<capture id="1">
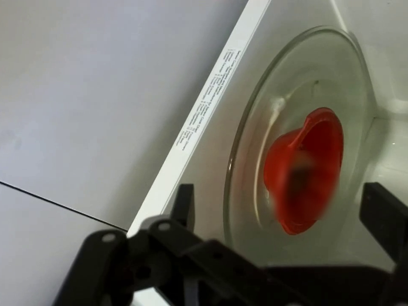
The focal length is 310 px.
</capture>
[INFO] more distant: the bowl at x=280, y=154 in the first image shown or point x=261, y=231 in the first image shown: Point x=261, y=231 in the first image shown
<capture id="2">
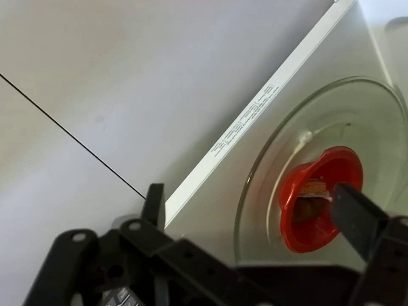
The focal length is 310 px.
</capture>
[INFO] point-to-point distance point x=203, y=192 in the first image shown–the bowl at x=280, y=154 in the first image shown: 89mm
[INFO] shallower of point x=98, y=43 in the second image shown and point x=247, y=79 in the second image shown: Point x=98, y=43 in the second image shown
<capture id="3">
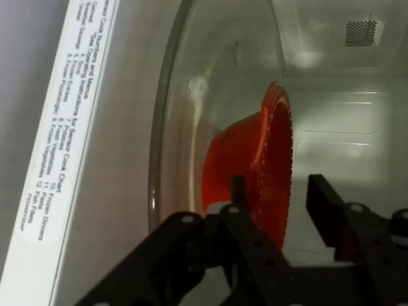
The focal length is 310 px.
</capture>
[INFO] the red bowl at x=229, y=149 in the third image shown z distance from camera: 202mm
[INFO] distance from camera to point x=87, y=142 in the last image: 146mm
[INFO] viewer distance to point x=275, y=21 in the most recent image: 390mm
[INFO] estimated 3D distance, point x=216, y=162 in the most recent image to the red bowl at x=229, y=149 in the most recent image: 15mm
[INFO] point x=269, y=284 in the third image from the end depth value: 76mm
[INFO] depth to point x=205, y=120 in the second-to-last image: 425mm
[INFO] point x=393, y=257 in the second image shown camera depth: 92mm
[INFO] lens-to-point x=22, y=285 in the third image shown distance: 140mm
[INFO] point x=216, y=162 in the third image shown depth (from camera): 211mm
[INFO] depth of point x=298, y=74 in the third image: 530mm
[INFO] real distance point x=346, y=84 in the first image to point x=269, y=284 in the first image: 454mm
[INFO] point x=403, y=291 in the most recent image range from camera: 71mm
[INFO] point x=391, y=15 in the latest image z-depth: 376mm
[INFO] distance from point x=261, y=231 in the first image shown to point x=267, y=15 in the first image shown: 256mm
